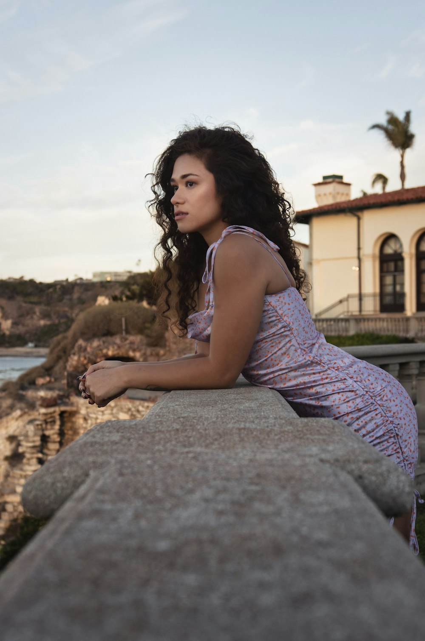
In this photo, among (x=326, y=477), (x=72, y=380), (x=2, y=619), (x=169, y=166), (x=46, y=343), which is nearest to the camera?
(x=2, y=619)

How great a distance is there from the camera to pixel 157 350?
70.8ft

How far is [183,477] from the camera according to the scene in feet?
2.97

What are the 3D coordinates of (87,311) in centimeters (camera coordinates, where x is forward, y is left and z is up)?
(2622, 552, 39)

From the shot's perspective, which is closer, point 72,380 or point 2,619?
point 2,619

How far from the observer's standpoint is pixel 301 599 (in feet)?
1.92

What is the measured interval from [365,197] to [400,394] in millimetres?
28802

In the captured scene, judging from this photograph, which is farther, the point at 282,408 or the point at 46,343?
the point at 46,343

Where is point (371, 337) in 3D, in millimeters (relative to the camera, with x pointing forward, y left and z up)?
(20500, -5477, -572)

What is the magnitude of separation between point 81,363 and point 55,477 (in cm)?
2245

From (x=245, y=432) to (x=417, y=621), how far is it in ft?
2.47

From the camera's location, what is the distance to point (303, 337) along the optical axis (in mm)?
2143

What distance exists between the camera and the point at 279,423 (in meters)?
1.40

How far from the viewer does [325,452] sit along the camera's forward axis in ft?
3.52

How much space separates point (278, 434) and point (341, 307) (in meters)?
28.5

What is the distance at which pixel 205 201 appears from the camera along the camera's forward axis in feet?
7.92

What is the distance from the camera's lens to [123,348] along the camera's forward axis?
884 inches

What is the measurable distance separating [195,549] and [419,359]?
482cm

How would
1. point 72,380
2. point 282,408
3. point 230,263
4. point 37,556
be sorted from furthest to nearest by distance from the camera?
point 72,380 → point 230,263 → point 282,408 → point 37,556

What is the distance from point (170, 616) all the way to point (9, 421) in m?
21.0

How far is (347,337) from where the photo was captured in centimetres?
2100

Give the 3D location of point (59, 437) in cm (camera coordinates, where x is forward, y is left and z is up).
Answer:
(1969, 508, -386)

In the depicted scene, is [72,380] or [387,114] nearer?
[72,380]
